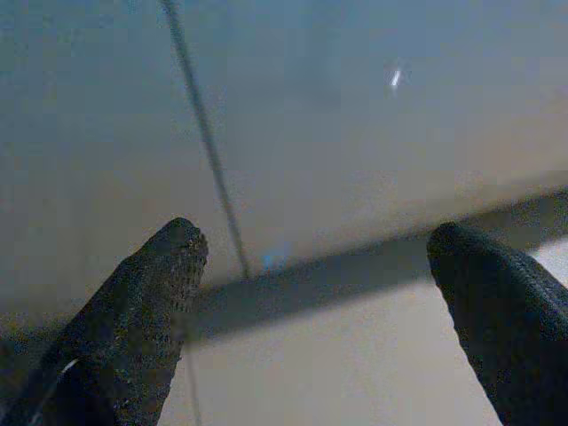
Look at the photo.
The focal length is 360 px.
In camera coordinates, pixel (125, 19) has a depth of 230 millimetres.
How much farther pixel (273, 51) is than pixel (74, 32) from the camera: 51 millimetres.
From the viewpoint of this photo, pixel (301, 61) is 295 millimetres away.
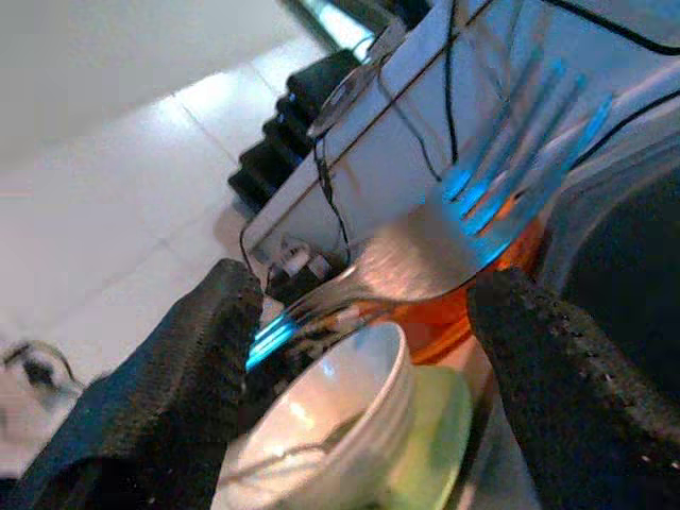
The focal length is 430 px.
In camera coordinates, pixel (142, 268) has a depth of 814 millimetres.
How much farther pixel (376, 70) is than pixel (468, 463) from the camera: 273 millimetres.
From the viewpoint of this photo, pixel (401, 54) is 483 millimetres away.
